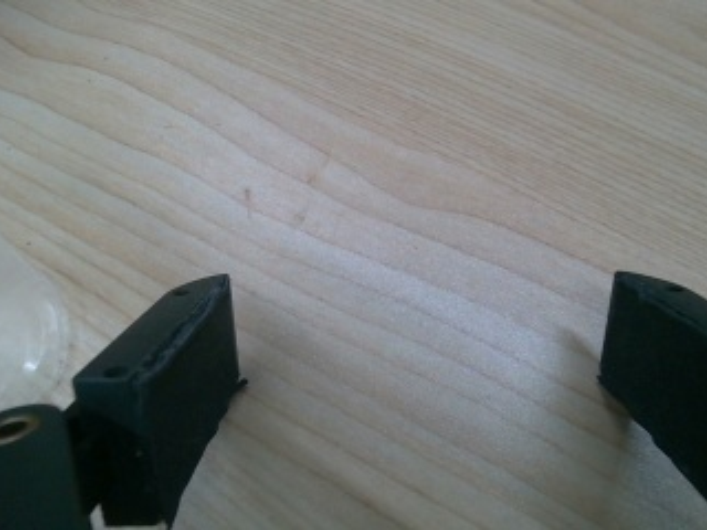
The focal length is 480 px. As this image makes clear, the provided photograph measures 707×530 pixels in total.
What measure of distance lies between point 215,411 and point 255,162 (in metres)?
0.07

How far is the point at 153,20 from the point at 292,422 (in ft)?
0.47

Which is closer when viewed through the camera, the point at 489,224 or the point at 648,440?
the point at 648,440

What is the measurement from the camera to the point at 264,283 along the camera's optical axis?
0.382 feet

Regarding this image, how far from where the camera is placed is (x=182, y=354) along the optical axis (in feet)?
0.23

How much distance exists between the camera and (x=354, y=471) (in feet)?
0.31

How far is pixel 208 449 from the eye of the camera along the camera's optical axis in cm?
9.9

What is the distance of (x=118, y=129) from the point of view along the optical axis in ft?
0.47

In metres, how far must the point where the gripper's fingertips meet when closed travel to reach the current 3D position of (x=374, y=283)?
0.01

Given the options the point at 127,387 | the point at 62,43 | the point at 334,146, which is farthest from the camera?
the point at 62,43

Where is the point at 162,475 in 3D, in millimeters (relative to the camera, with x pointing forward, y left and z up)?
(65, 25, -28)

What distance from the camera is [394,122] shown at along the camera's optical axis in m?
0.14

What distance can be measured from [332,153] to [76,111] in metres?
0.08

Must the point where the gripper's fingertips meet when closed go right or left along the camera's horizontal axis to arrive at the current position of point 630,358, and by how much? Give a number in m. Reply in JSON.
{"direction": "right", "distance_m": 0.034}

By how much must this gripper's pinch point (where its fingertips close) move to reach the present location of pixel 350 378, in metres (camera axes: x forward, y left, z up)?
(-0.007, 0.015, -0.016)

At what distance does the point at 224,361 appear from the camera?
0.277 ft

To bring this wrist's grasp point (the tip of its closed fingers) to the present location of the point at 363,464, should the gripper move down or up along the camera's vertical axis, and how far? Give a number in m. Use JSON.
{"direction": "down", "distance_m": 0.031}

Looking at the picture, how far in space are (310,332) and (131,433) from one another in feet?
0.17

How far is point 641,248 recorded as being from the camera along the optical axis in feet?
0.38

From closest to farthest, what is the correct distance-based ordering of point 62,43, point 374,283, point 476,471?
point 476,471, point 374,283, point 62,43

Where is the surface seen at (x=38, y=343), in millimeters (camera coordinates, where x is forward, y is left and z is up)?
(111, 71, -18)

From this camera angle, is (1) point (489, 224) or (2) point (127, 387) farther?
(1) point (489, 224)

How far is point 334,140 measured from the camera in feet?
0.45

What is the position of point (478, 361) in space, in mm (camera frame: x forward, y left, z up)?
(105, -28, -21)

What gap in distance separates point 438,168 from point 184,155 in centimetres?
7.1

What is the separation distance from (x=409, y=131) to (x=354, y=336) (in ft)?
0.21

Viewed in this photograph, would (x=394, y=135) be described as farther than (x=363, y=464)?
Yes
